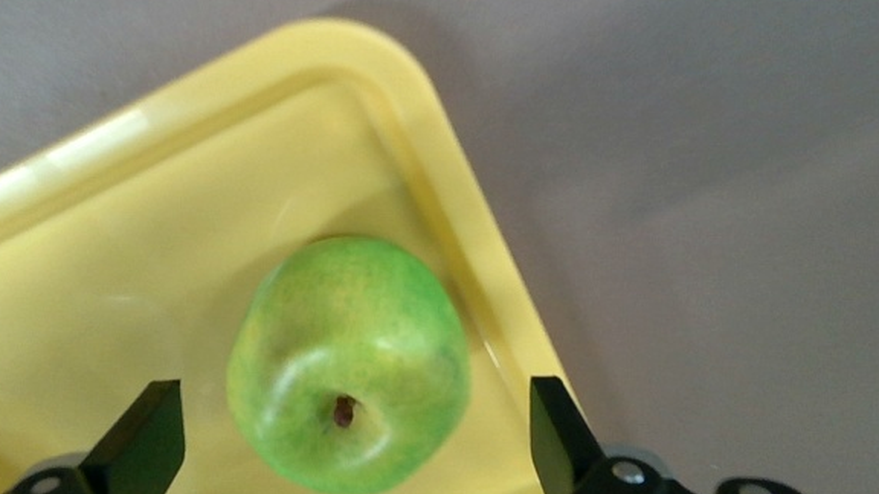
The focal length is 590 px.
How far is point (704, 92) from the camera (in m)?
0.221
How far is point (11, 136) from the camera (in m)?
0.216
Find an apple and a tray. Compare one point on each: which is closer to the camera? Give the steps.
Apple: pixel (350, 363), depth ~ 17.4 cm
Tray: pixel (87, 295), depth ~ 23.2 cm
Depths: 17.4 < 23.2
Answer: apple
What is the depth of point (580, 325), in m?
0.253
